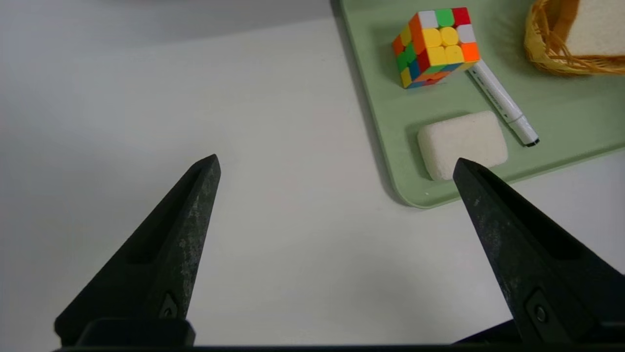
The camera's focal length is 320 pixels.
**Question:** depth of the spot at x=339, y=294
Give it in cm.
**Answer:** 30.8 cm

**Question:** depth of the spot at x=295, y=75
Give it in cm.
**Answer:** 32.6 cm

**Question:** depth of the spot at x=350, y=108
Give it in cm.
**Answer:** 33.2 cm

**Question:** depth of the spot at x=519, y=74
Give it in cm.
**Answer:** 37.2 cm

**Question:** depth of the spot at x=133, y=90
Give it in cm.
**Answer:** 29.5 cm

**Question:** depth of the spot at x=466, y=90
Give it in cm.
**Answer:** 35.6 cm

